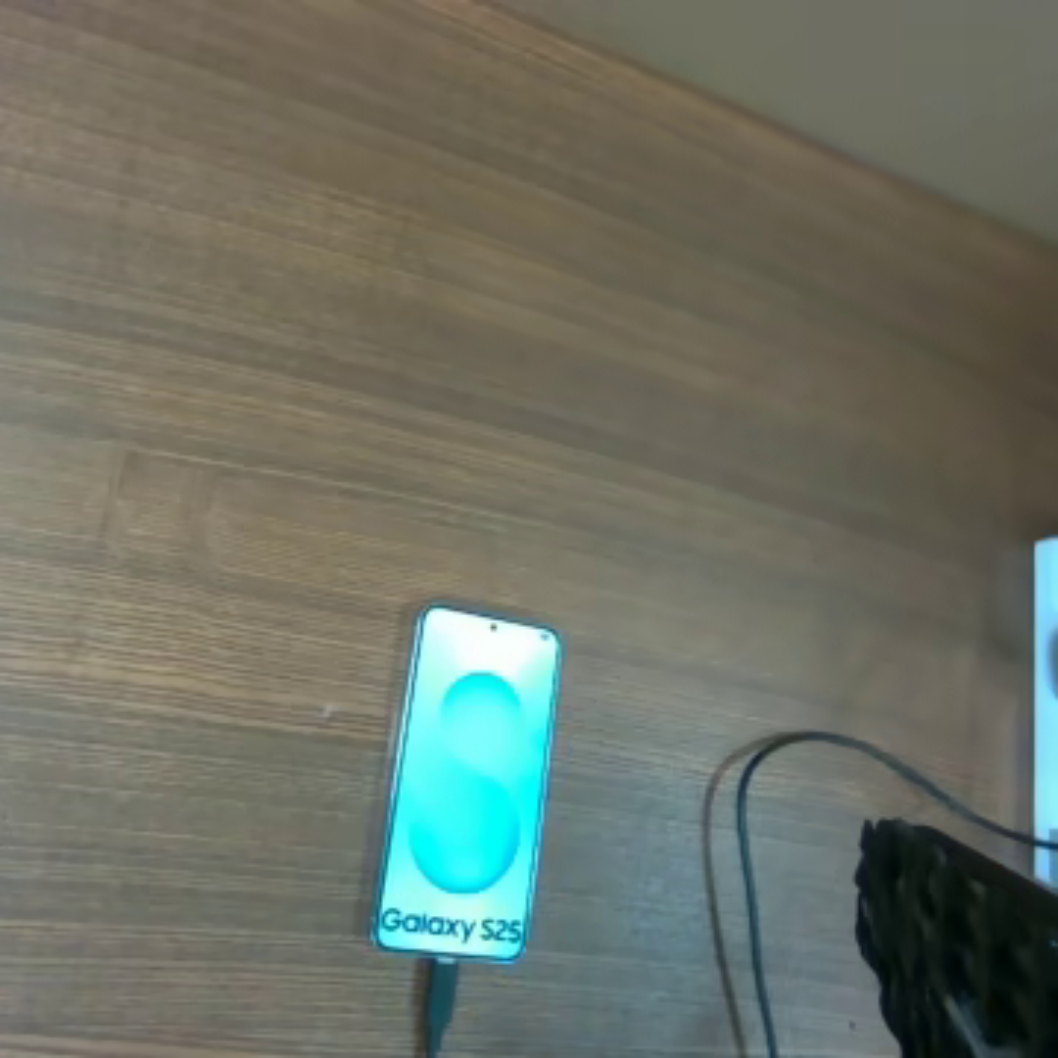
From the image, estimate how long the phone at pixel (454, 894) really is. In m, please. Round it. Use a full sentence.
The longest measurement of the phone at pixel (454, 894) is around 0.15 metres.
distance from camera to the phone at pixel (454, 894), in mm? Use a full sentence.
In this image, the depth of the phone at pixel (454, 894) is roughly 404 millimetres.
